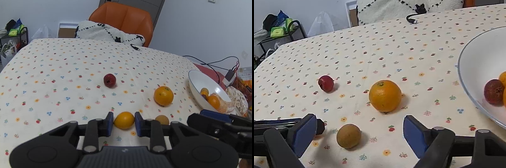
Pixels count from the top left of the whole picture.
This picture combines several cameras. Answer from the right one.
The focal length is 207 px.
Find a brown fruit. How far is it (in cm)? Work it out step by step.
Pixel: (349, 136)
Endpoints: (336, 136), (361, 136)
Size in pixels = 361 - 336 = 25 px
Real size ≈ 2.7 cm
Distance from the camera = focal length × real size / size in pixels = 207 × 2.7 / 25 = 22.4 cm
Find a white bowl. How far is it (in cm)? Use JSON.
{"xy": [500, 41], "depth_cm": 24.7}
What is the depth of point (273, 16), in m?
1.876
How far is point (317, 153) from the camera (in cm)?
22.6
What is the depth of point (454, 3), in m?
0.689
